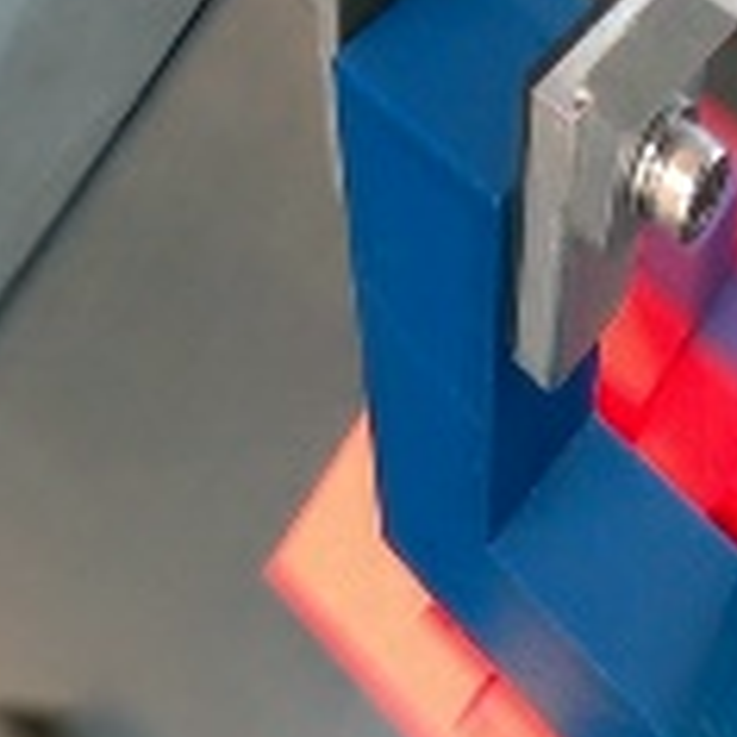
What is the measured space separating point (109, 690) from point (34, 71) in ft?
0.82

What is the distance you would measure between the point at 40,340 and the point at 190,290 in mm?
88

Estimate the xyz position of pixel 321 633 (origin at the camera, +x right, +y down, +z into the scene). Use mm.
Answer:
(-22, 94, 458)

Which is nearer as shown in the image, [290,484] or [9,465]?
[290,484]

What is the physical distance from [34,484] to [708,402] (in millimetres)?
342

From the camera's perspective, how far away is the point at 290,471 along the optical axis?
0.48 meters

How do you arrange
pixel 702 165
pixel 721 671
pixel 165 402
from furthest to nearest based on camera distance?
pixel 165 402 → pixel 721 671 → pixel 702 165

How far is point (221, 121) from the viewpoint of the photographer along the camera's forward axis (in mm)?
546

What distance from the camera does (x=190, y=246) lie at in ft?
1.74

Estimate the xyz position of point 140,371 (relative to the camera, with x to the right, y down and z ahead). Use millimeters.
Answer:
(-119, 2, 520)

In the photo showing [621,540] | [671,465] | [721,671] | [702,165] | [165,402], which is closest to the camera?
[702,165]

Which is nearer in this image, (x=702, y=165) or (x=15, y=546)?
(x=702, y=165)

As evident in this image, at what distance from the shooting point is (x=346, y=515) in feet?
1.35

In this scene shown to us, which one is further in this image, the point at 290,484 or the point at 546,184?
the point at 290,484

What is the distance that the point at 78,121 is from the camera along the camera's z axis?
0.55 metres

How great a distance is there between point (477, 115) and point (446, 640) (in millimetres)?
282

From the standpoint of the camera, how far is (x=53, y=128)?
546 mm

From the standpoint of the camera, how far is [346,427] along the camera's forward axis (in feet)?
1.58

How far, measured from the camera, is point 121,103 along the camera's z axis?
556 mm

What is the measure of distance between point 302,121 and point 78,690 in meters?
0.25

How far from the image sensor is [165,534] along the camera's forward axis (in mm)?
493

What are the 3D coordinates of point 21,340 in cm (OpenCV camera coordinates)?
(-18.9, -1.1, 54.5)

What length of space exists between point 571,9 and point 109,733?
16.13 inches
